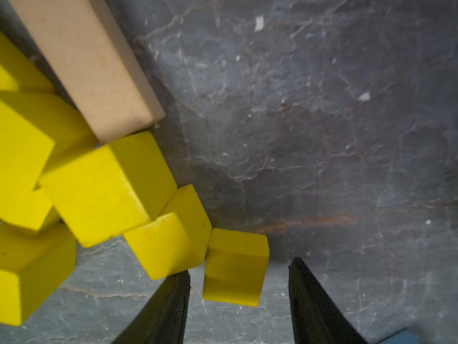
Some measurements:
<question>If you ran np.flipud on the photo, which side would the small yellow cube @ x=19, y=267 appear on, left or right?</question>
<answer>left</answer>
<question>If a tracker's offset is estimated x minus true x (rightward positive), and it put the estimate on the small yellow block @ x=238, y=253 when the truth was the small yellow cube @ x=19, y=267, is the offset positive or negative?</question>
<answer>positive</answer>
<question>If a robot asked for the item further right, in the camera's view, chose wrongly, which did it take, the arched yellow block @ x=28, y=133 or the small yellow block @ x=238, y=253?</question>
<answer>the arched yellow block</answer>
